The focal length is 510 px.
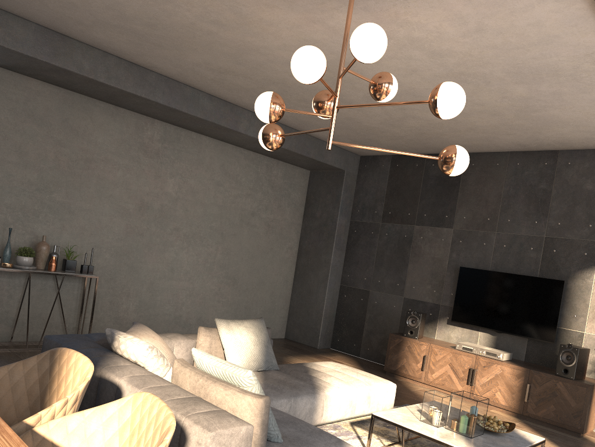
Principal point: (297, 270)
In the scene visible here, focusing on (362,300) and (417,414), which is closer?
(417,414)

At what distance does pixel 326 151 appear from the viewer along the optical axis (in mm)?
7445

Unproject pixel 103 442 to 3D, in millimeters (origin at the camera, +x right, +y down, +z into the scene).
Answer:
(-683, 604, 1804)

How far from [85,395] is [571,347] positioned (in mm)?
4664

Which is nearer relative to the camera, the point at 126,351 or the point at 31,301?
the point at 126,351

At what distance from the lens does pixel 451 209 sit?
6866 millimetres

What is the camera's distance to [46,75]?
16.7ft

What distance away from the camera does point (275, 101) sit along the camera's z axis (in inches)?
122

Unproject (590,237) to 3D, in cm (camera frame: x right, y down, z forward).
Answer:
(325, -37, 569)

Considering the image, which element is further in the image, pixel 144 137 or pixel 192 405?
pixel 144 137

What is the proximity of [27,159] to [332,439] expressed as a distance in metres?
4.36

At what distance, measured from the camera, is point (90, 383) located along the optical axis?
2971 mm

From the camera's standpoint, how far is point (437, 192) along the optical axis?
23.1ft

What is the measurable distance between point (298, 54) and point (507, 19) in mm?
1537

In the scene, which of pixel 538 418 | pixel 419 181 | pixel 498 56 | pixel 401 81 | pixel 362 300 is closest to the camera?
pixel 498 56

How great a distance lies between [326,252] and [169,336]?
4.17 metres

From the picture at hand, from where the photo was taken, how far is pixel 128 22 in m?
4.21

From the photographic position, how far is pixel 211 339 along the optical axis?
13.7 ft

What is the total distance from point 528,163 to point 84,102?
205 inches

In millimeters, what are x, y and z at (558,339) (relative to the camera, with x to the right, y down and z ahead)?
(2961, 783, 5830)

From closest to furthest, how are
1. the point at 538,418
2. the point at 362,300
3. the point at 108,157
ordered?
the point at 538,418, the point at 108,157, the point at 362,300

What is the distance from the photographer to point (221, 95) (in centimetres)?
591

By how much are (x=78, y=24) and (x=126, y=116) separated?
1.61m
